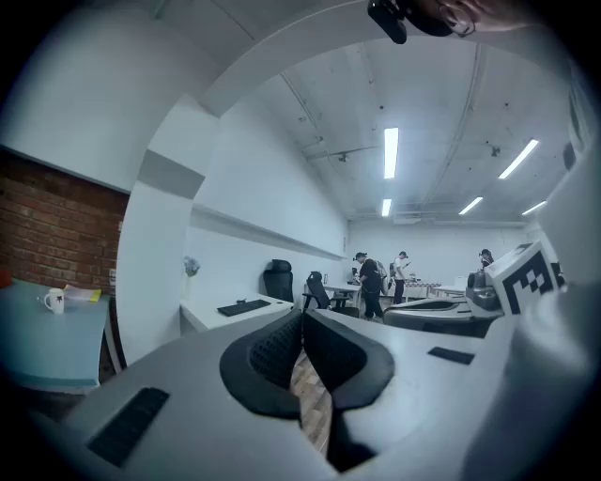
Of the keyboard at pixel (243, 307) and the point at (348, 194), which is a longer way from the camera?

The point at (348, 194).

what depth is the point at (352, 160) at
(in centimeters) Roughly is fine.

252 cm.

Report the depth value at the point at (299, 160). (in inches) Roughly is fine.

88 in.

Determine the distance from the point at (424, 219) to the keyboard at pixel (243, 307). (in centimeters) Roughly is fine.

590 cm.

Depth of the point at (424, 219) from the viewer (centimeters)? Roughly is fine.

411 cm.

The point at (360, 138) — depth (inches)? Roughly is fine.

77 in.

